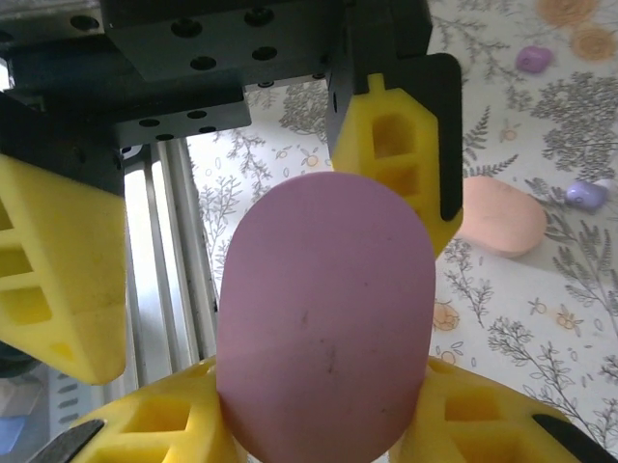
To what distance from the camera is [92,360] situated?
93 millimetres

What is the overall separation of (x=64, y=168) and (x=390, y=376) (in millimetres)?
92

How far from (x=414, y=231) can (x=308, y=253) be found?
2.0cm

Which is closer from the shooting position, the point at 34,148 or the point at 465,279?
the point at 34,148

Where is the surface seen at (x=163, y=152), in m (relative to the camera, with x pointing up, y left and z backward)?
(0.071, 0.134, -0.341)

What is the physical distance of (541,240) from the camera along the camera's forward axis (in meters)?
0.240

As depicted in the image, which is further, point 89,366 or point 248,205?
point 248,205

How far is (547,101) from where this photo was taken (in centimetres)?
26.4

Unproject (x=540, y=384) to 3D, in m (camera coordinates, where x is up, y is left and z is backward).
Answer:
(-0.090, -0.134, -0.218)

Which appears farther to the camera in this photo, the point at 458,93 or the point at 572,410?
the point at 572,410

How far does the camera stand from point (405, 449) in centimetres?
7.6

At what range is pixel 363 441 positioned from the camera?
7.1cm

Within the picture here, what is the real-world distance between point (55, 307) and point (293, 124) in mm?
253

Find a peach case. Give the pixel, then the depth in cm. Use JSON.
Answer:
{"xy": [502, 227], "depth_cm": 22.3}

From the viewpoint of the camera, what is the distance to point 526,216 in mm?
222

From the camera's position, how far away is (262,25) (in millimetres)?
87

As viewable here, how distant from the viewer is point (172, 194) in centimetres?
32.5

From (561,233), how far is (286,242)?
236 mm
